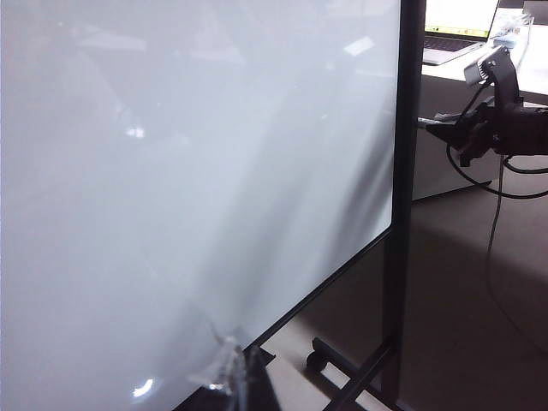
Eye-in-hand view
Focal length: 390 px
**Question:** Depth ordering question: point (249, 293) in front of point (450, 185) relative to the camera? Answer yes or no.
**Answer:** yes

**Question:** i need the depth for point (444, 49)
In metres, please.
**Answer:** 1.177

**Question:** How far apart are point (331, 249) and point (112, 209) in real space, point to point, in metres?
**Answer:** 0.334

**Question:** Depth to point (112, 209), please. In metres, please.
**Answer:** 0.318

